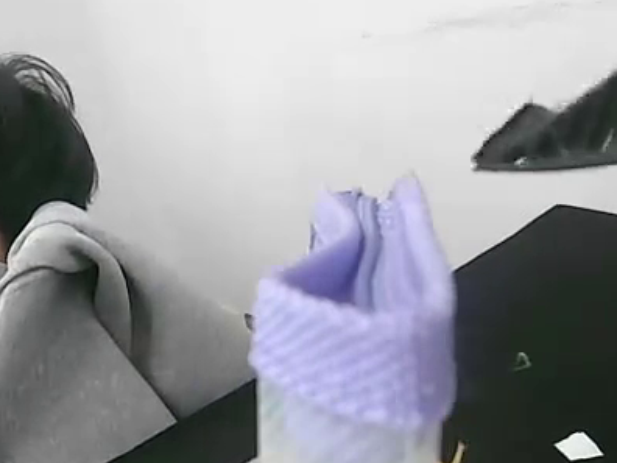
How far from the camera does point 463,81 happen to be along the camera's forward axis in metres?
0.86

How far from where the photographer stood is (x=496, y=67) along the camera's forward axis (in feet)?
2.70

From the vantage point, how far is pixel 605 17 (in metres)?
0.70

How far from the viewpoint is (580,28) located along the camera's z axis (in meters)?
0.73

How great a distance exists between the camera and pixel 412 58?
0.91 m

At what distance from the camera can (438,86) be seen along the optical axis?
2.945 ft

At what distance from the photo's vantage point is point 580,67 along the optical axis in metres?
0.74

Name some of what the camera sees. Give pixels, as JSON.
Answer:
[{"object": "pouch", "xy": [354, 373]}]

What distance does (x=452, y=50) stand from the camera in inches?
33.92
